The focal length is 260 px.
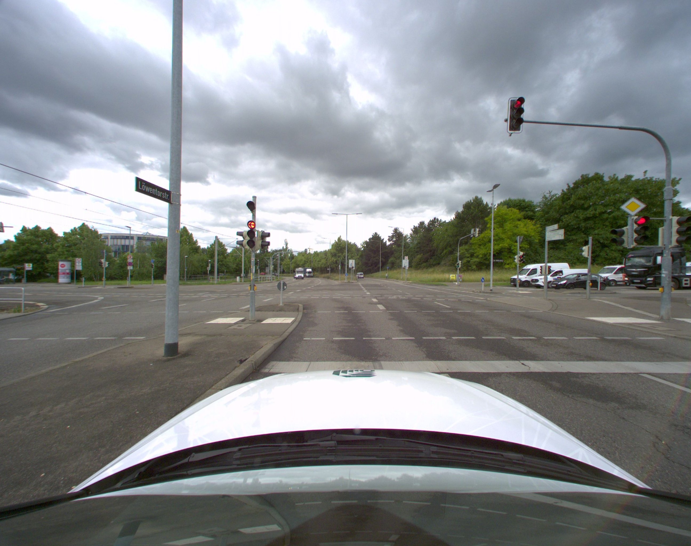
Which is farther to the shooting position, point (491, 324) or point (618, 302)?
point (618, 302)

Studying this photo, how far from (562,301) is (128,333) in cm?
1718

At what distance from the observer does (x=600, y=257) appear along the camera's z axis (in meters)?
41.9

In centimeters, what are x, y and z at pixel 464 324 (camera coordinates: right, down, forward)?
(336, 153, 758)

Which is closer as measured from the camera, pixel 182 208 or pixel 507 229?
pixel 182 208

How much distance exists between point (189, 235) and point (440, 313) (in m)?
69.8

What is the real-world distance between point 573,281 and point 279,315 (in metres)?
25.3

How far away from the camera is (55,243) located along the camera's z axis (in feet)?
181

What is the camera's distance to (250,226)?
25.8ft

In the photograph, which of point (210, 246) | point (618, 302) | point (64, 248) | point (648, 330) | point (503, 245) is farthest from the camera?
point (210, 246)

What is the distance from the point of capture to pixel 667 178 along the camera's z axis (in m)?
7.97

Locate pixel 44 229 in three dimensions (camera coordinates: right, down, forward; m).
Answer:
(-63.81, -8.59, 53.88)

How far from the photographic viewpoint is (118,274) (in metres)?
54.0

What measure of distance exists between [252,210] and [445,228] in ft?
184

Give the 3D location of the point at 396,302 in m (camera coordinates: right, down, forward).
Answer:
(2.28, 1.54, 12.93)

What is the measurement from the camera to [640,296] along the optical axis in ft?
46.3

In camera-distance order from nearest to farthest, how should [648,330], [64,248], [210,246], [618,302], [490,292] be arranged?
[648,330] < [618,302] < [490,292] < [64,248] < [210,246]

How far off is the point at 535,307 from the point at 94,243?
6300 centimetres

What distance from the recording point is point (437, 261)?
220ft

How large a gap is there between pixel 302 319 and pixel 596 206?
54.1 metres

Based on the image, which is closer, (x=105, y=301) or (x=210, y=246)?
(x=105, y=301)

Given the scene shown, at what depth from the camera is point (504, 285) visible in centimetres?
3109

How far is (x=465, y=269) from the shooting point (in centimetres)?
5169
